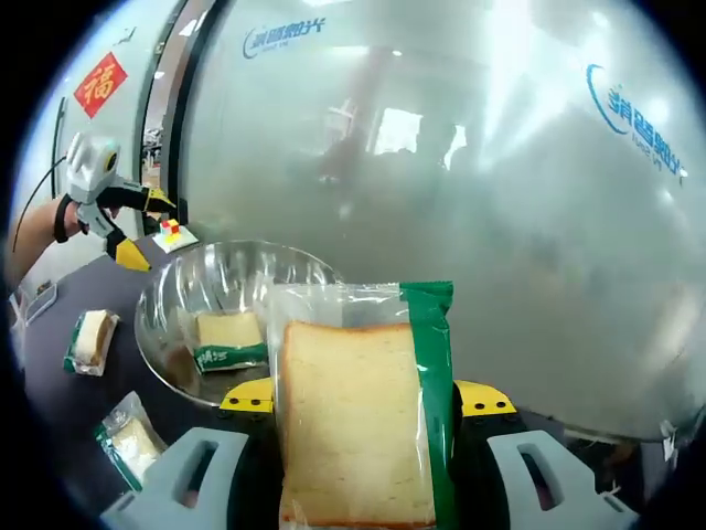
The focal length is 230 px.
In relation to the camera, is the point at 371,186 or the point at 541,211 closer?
the point at 541,211

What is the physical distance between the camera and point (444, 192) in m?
0.277

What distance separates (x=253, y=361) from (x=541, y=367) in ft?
1.511

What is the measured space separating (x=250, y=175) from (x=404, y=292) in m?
0.454

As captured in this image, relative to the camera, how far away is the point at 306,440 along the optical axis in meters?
0.068

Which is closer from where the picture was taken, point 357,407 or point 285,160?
point 357,407

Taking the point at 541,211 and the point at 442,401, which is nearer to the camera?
the point at 442,401

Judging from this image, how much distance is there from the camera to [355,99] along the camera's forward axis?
10.60 inches

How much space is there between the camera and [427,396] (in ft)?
0.257

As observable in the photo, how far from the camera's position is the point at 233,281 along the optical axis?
0.984 ft

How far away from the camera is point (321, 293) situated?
9.6 cm

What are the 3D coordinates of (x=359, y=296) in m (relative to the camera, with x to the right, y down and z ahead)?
(-0.002, 0.011, 0.097)

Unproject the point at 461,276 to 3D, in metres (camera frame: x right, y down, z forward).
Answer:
(0.138, 0.008, 0.310)

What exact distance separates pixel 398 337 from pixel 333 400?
0.118ft

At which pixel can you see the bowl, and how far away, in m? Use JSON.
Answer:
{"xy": [224, 281], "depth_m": 0.293}

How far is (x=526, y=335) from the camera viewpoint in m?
0.293

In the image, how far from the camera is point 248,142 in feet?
1.264

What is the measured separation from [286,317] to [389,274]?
277 mm
